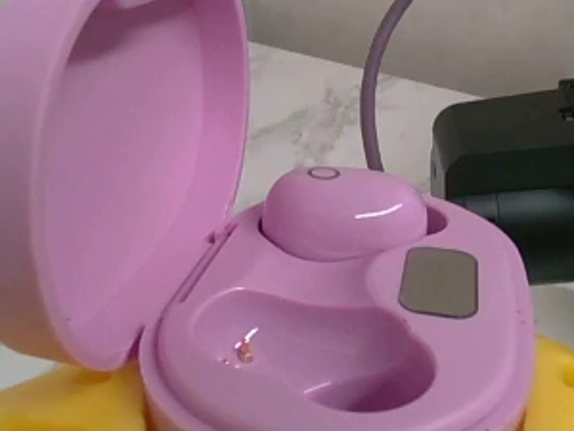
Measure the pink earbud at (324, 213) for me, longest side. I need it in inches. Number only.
0.8
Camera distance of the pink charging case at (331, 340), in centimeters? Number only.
7.8
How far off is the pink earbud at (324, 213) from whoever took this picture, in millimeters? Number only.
91
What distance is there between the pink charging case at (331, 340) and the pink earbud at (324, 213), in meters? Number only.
0.018
